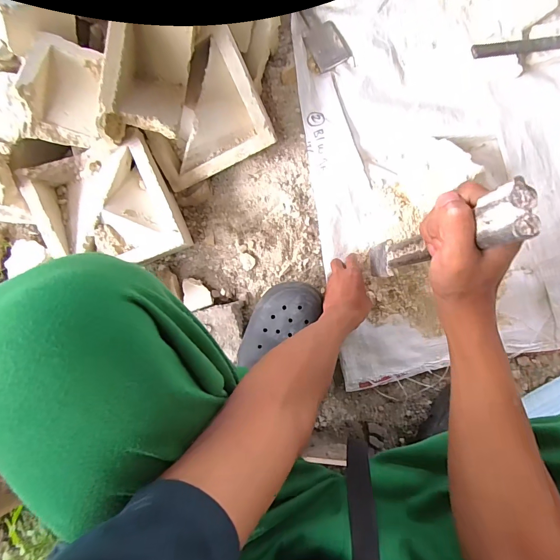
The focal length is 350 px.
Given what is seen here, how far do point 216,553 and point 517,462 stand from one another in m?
0.222

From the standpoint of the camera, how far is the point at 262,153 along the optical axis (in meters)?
0.638

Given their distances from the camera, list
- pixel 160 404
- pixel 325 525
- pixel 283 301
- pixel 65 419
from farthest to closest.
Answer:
pixel 283 301, pixel 325 525, pixel 160 404, pixel 65 419

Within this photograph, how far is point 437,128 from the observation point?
23.89 inches

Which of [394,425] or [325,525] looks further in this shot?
[394,425]

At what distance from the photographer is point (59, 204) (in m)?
0.583

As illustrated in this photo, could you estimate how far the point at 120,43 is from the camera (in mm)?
439

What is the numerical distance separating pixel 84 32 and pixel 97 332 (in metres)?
0.690

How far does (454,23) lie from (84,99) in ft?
2.089

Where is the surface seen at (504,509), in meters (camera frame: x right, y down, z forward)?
(0.163, 0.167, 0.254)

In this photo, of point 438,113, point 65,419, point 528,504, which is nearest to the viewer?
point 65,419

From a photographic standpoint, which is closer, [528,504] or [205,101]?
[528,504]

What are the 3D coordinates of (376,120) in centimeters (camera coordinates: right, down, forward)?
(17.2, -28.4, 62.1)

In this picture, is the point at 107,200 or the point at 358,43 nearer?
the point at 107,200

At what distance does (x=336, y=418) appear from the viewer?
24.60 inches

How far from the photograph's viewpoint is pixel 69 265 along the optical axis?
0.193m

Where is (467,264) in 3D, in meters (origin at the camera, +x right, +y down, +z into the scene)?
(0.136, -0.011, 0.254)

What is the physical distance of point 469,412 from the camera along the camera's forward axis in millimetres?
284

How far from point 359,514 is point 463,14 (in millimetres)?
790

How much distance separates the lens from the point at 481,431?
0.275m

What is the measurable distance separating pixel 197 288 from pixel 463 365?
17.46 inches

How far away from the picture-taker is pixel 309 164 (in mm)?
633

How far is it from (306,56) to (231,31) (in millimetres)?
142
